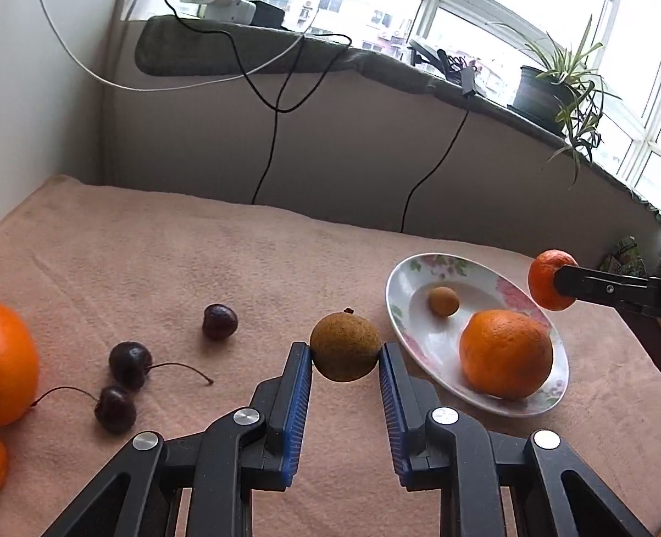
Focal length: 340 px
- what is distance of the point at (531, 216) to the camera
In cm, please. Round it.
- Close to 60 centimetres.
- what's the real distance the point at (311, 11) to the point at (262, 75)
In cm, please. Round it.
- That's roughly 88 centimetres.
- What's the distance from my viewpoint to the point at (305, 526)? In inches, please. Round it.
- Roughly 5 inches.
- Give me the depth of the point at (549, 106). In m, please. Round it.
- Roughly 0.50 metres from the viewpoint.
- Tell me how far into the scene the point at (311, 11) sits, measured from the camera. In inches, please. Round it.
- Approximately 38 inches.
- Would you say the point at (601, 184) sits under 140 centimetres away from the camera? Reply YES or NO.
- YES.
